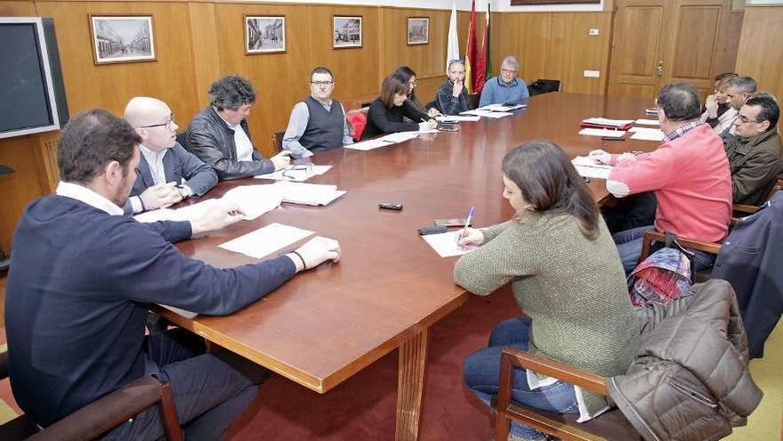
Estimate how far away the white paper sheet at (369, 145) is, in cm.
368.8
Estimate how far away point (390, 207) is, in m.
2.34
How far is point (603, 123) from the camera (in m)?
4.39
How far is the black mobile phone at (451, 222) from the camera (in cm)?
212.7
